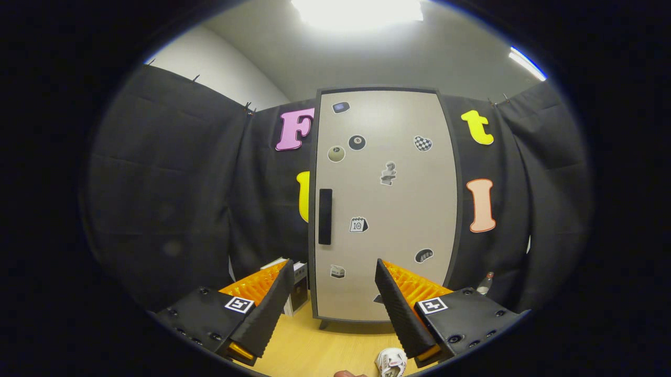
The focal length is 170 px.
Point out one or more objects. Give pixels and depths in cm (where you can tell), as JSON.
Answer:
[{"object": "small bottle", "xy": [485, 283]}, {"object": "checkered heart", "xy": [422, 143], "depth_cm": 38.2}, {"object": "wooden bench", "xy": [325, 348]}, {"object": "white shoe", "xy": [391, 362]}, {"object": "black vertical handle", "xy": [325, 216], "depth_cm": 40.2}]

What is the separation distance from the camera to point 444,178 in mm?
368

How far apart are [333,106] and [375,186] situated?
0.298 meters

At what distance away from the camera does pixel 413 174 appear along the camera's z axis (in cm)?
38.3

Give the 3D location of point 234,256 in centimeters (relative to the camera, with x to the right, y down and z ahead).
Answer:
(-69.4, 46.0, 90.9)

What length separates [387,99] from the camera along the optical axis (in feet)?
1.344

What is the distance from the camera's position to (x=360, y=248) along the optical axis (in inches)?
15.80

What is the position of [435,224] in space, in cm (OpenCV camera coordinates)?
(23.3, 8.2, 36.7)

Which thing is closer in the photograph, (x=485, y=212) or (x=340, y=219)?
(x=340, y=219)

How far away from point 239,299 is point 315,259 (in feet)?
1.260

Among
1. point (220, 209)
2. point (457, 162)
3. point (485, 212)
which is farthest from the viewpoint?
point (220, 209)

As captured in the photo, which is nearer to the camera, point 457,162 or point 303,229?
point 457,162

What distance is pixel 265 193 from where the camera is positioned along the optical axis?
961 mm

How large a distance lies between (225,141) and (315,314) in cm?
125.8

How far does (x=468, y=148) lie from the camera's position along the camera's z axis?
71.4 centimetres

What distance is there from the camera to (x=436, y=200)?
14.55 inches

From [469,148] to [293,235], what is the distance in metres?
1.119

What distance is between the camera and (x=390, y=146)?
398mm
